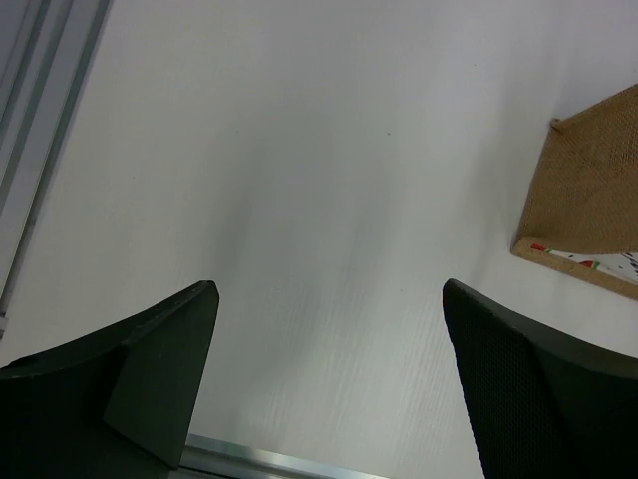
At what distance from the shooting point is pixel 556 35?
1.252 ft

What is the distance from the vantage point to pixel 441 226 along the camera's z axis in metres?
0.358

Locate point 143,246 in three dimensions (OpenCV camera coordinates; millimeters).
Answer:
(-156, 6, 333)

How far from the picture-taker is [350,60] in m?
0.359

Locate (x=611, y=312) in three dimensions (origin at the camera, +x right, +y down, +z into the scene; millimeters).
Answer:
(277, 70, 371)

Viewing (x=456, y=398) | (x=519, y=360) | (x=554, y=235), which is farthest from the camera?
(x=456, y=398)

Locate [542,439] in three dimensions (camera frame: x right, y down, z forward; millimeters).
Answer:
(45, 41, 79)

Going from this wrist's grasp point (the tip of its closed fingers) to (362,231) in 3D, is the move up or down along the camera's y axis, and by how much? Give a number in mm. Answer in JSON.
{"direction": "up", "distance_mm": 27}

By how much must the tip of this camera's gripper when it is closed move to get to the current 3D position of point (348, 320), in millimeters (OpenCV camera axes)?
(21, 52, 196)

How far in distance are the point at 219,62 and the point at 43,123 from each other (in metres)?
0.164

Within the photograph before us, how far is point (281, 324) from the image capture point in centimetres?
34.0

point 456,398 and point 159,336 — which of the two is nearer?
point 159,336

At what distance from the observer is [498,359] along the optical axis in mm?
100

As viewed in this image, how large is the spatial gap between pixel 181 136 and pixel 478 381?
1.028 ft

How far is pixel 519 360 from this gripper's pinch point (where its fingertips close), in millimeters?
75

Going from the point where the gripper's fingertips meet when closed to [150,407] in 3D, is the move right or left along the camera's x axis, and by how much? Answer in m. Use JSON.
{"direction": "left", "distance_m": 0.044}

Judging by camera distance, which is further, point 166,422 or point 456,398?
point 456,398

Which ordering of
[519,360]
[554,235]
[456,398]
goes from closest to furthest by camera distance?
[519,360], [554,235], [456,398]

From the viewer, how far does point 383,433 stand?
34.3 cm

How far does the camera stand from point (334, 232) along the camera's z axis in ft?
1.142

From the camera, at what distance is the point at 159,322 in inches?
4.04

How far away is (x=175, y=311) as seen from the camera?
112 millimetres

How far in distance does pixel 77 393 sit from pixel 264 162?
0.960 feet

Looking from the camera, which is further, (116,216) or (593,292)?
(593,292)

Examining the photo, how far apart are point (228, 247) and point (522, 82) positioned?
321mm

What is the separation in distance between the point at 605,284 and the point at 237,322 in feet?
1.130

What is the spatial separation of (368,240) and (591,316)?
229mm
